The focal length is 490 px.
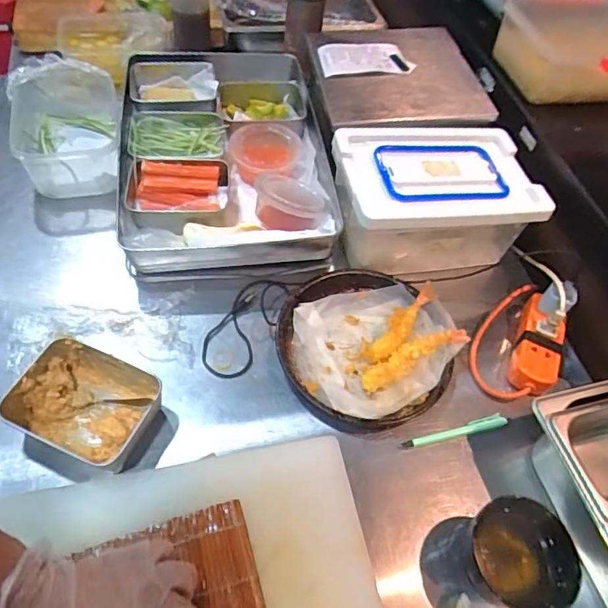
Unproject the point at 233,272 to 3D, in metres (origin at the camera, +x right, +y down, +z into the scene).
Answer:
(-0.094, -0.041, 0.653)

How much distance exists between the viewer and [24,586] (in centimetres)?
34.8

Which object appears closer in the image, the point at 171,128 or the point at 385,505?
the point at 385,505

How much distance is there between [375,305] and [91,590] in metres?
0.429

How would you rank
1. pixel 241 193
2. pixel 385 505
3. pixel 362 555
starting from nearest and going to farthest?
pixel 362 555 → pixel 385 505 → pixel 241 193

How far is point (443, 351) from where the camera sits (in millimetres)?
588

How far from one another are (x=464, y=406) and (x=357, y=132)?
1.209 feet

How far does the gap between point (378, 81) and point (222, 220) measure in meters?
0.299

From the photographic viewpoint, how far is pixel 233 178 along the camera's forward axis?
762mm

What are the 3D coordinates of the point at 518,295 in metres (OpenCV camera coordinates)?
(0.285, -0.012, 0.656)

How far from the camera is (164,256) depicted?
1.991 ft

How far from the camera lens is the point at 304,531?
18.55 inches

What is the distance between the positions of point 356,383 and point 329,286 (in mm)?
135

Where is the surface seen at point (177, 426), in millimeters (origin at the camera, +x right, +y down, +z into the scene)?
(-138, 135, 542)

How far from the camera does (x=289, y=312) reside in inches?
24.47

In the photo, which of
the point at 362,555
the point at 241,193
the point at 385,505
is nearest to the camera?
the point at 362,555

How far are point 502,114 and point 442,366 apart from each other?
36.3 cm

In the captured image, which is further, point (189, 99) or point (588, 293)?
point (189, 99)

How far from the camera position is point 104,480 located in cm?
48.8

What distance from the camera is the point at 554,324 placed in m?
0.585

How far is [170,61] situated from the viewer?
0.778 meters

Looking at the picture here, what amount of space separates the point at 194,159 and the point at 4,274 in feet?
0.941
